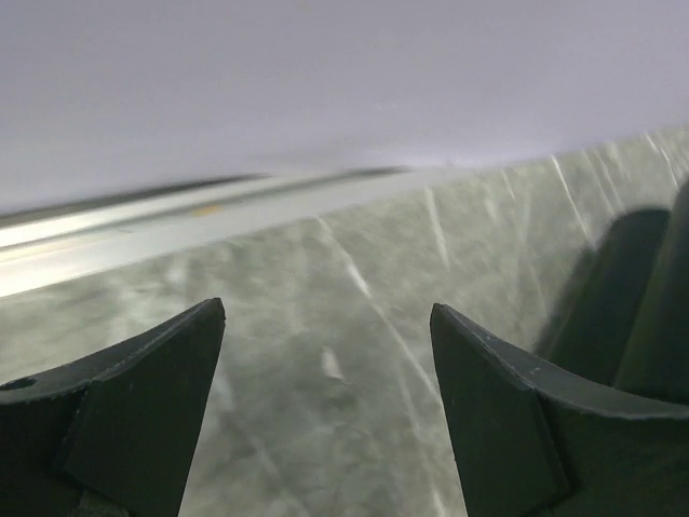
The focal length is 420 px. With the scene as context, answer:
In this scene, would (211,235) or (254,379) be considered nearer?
(254,379)

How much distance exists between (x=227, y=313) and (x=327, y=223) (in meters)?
0.086

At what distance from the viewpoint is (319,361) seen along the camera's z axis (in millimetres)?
231

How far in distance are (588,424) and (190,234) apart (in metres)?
0.224

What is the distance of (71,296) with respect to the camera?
0.205 m

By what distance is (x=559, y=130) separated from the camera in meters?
0.373

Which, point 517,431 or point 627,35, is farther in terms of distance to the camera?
point 627,35

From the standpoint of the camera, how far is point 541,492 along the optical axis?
0.223ft

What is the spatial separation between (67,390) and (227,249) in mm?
174

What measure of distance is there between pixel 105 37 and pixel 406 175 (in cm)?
21.2

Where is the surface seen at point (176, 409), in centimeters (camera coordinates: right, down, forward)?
(-4.4, 4.0, 10.9)

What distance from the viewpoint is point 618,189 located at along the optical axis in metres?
0.393

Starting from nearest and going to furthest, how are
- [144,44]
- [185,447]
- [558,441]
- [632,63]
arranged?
[558,441] → [185,447] → [144,44] → [632,63]

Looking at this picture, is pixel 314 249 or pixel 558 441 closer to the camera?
pixel 558 441

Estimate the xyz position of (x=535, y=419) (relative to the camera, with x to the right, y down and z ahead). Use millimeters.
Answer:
(31, 27, 69)

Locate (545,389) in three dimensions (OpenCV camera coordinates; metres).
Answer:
(0.036, 0.024, 0.076)

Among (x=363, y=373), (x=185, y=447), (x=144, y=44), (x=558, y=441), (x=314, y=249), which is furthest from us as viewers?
(x=314, y=249)

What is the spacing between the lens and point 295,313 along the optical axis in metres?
0.239

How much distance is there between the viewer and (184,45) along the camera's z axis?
0.542 feet

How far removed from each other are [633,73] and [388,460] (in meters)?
0.345

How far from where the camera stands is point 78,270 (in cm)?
21.2

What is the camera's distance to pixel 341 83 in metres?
0.218
